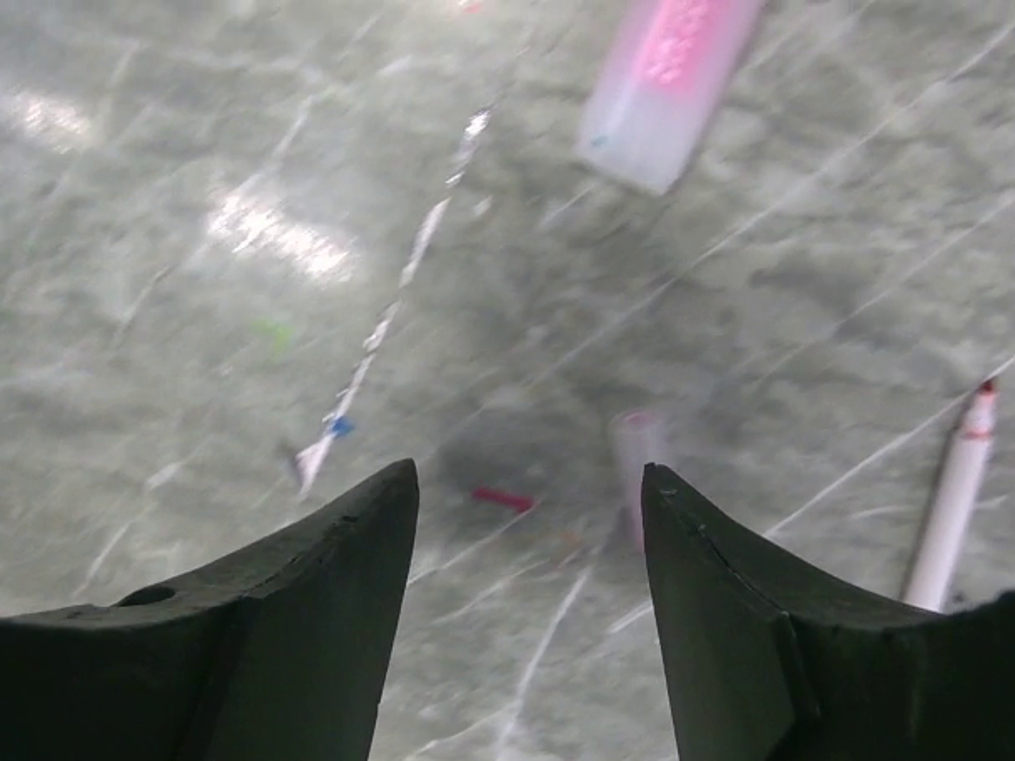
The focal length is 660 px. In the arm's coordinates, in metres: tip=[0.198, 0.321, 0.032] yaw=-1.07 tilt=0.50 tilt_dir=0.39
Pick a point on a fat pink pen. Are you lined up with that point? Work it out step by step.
Fat pink pen: pixel (668, 66)
Going straight down, the gripper lands at: (524, 441)
Offset right in the image ≈ 0.030 m
Offset up in the image ≈ 0.085 m
Image right, in the arm's axes = (cos(yaw), sin(yaw)) = (cos(-1.07), sin(-1.07)) = (0.480, -0.877)
Image up, in the arm's axes = (-sin(yaw), cos(yaw)) = (0.877, 0.480)
Move = offset right × image right + offset up × image up = 0.030 × (0.480, -0.877) + 0.085 × (0.877, 0.480) = (0.089, 0.014) m
Goal = tip + move = (0.198, 0.321) + (0.089, 0.014) = (0.287, 0.335) m
Distance to move = √(0.089² + 0.014²) = 0.090 m
Lined up (within 0.02 m)? 0.090 ≥ 0.02, so no
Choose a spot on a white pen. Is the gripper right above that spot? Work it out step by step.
White pen: pixel (967, 460)
Going straight down, the gripper lands at: (524, 441)
Offset right in the image ≈ 0.120 m
Offset up in the image ≈ -0.008 m
Image right, in the arm's axes = (cos(yaw), sin(yaw)) = (cos(-1.07), sin(-1.07)) = (0.480, -0.877)
Image up, in the arm's axes = (-sin(yaw), cos(yaw)) = (0.877, 0.480)
Move = offset right × image right + offset up × image up = 0.120 × (0.480, -0.877) + (-0.008) × (0.877, 0.480) = (0.051, -0.109) m
Goal = tip + move = (0.198, 0.321) + (0.051, -0.109) = (0.249, 0.212) m
Distance to move = √(0.051² + (-0.109)²) = 0.120 m
Lined up (within 0.02 m)? 0.120 ≥ 0.02, so no
